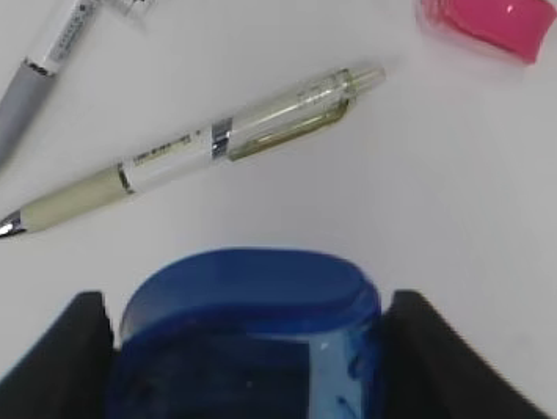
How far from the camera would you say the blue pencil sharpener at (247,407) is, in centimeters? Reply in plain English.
The blue pencil sharpener at (247,407) has a depth from the camera of 11.2 centimetres.

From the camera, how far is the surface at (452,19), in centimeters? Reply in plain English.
The depth of the surface at (452,19) is 22.8 centimetres.

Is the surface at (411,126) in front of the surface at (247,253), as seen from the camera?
no

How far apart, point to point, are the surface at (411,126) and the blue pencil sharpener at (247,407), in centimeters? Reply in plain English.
The real-world distance between the surface at (411,126) and the blue pencil sharpener at (247,407) is approximately 17.3 centimetres.

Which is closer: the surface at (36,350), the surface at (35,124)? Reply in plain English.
Of the surface at (36,350) and the surface at (35,124), nearest the camera position is the surface at (36,350).

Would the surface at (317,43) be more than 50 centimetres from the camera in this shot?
no

